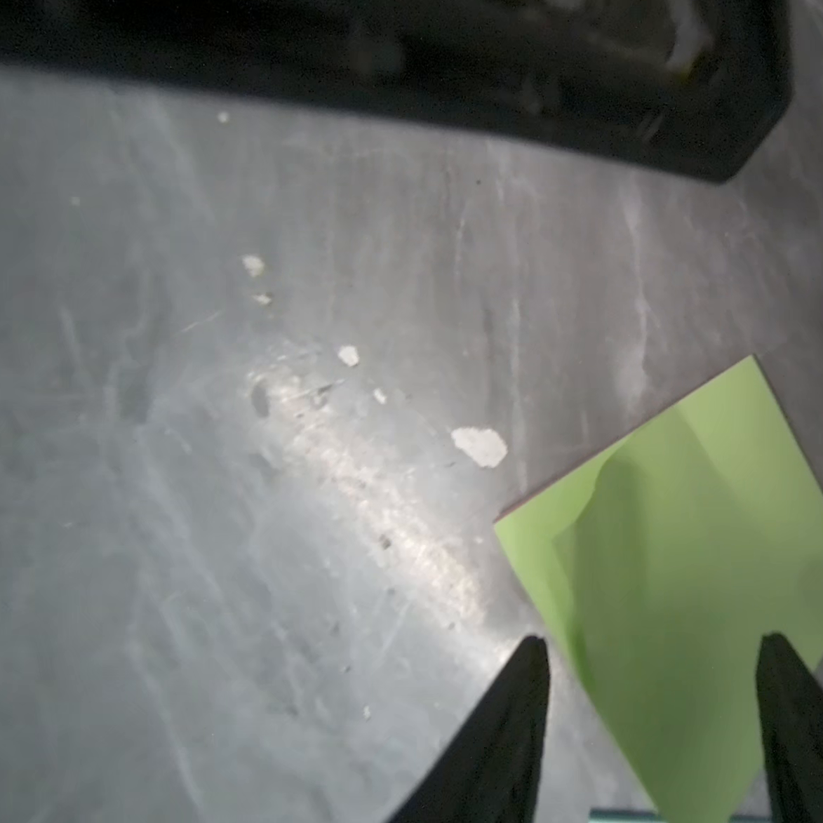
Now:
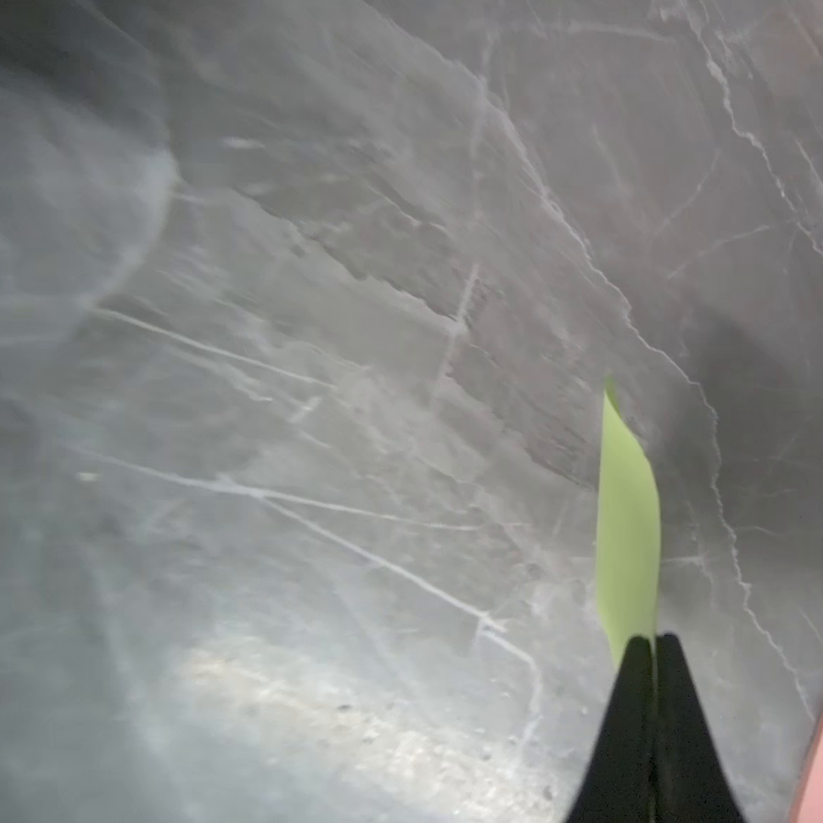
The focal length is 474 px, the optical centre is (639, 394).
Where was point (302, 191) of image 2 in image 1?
out of view
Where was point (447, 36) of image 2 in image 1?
out of view
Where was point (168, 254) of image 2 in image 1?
out of view
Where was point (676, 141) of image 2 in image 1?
out of view
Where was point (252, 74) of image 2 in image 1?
out of view
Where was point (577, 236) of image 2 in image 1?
out of view
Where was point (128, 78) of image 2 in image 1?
out of view
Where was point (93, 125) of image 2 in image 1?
out of view
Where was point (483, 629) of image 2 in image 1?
out of view
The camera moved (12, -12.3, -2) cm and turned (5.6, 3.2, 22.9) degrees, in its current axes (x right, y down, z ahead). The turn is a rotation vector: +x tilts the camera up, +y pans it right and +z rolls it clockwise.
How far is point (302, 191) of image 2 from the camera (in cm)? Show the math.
Same point in image 1: out of view, so can't triangulate
Estimated depth ≈ 16.3 cm
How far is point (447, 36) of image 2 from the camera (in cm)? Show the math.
Same point in image 1: out of view, so can't triangulate
Estimated depth ≈ 17.8 cm
